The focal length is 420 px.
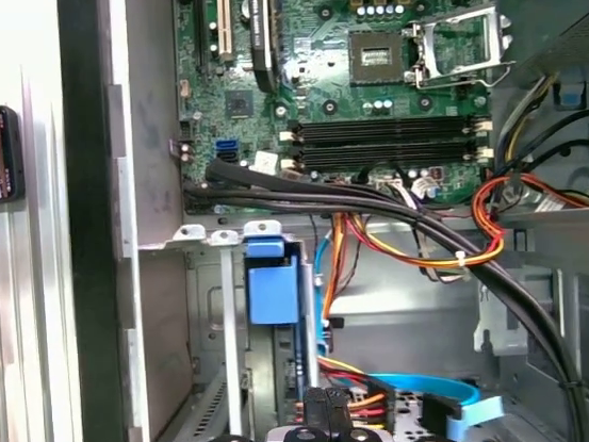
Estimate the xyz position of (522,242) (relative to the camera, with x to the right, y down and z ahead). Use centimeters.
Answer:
(16.0, 1.5, 29.1)

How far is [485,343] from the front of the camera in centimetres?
28.8

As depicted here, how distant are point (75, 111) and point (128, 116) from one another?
0.021 meters

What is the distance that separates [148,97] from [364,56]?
168 millimetres

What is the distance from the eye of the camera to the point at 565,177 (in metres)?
0.339

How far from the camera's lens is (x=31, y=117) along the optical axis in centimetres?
35.9

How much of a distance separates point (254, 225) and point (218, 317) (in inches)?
7.11

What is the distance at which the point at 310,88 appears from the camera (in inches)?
13.31

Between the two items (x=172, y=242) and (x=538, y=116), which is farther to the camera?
(x=538, y=116)

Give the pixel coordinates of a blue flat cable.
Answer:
(440, 392)

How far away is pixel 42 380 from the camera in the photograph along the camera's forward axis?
0.357 meters

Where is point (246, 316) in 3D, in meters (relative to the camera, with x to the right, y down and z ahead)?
(-0.023, 0.045, 0.197)

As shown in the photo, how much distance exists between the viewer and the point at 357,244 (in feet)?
1.157

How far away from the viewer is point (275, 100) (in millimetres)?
339

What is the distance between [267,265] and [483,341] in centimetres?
18.2

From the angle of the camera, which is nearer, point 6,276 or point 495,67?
point 495,67

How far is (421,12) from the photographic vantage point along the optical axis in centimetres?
33.6

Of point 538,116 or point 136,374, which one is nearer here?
point 136,374
